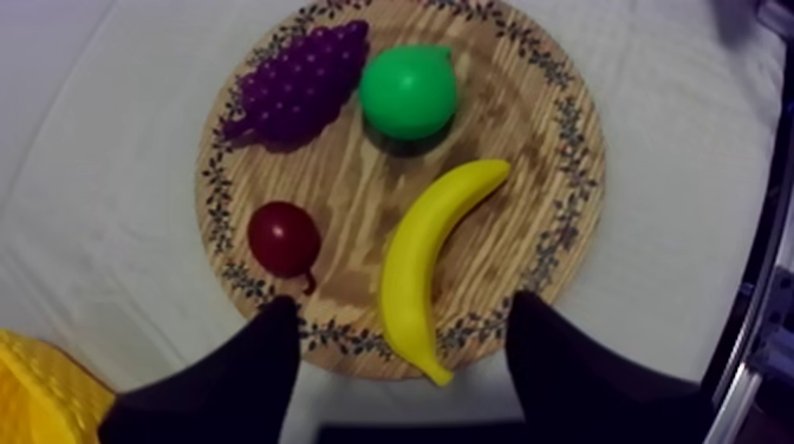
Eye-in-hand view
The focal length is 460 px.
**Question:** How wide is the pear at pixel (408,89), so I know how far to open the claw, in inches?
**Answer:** Probably around 2.7 inches.

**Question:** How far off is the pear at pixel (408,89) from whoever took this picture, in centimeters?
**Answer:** Close to 30.2 centimeters.

